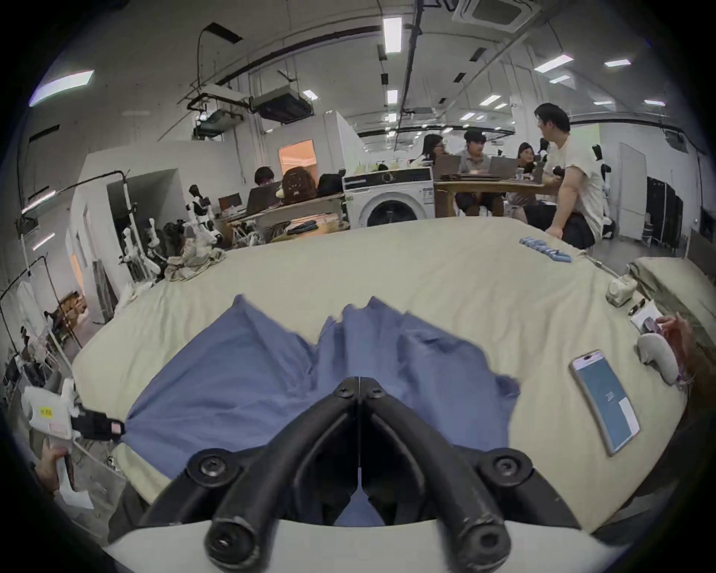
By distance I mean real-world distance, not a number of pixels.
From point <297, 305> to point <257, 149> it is 670.5 centimetres.
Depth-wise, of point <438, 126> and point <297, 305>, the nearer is point <297, 305>.
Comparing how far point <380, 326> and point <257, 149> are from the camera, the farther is point <257, 149>.
